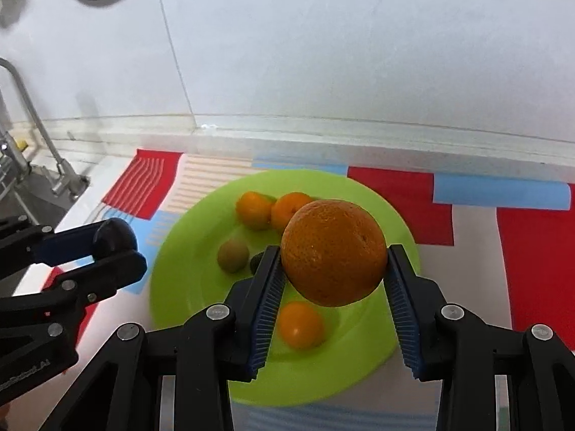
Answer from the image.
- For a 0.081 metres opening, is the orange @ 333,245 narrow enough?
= yes
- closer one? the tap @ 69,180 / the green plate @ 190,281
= green plate
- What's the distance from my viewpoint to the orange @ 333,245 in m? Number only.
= 0.099
